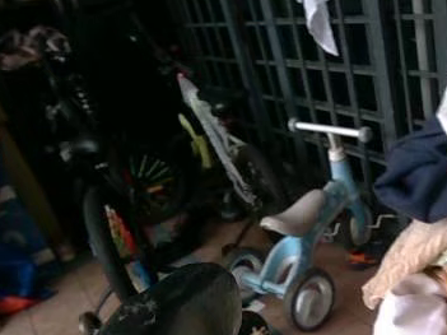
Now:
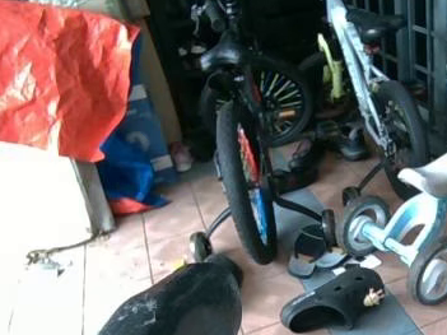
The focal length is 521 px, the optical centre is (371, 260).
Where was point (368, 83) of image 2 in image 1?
[229, 150]
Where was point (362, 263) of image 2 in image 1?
[246, 308]
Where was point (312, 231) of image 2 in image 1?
hidden
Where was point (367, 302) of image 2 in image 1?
out of view
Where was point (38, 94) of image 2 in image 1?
out of view
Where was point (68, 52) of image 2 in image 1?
out of view
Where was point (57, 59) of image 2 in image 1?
out of view
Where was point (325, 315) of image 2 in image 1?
out of view
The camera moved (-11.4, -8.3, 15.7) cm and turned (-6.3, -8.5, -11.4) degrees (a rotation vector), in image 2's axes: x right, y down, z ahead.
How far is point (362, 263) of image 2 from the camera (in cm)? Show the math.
In image 1: (246, 308)
Lens distortion: small
Corrected for the turn = (246, 308) rotated by (6.3, 8.5, 11.4) degrees = (324, 233)
Parallax in x = 324 - 362 = -38 px
Pixels from centre = 324 - 371 = -47 px
Depth = (focal length × move right - pixels from centre × move ahead) / parallax = (521 × (-11.4) - (-47) × 15.7) / (-38) = (-5939.4 - (-737.9)) / (-38) = -5201.5 / (-38) = 136.9 cm
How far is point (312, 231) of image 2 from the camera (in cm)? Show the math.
In image 1: hidden, so can't triangulate
Depth by eye ≈ 144.6 cm
